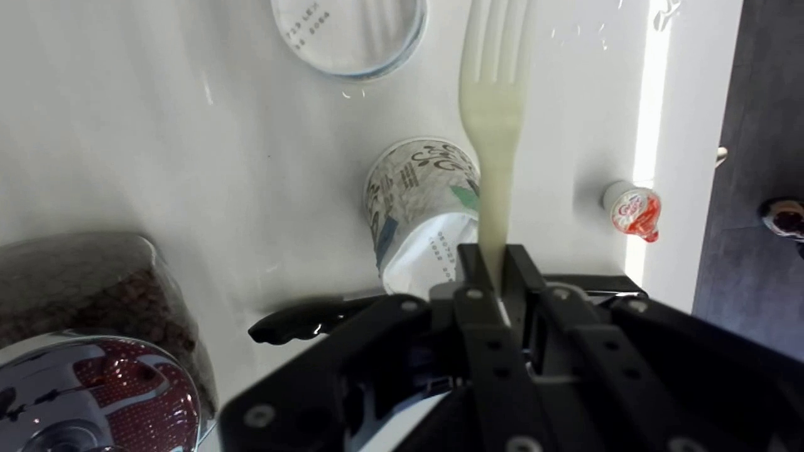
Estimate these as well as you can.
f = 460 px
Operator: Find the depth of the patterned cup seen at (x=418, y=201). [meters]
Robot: about 0.245 m
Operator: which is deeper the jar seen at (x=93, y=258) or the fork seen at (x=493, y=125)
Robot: the jar
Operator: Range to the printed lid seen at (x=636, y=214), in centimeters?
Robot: about 31.7 cm
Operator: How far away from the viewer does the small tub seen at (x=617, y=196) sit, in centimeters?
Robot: about 32.1 cm
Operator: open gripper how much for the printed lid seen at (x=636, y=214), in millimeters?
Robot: about 33 mm
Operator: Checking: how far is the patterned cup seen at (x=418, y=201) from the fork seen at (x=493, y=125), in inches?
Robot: about 3.4 in
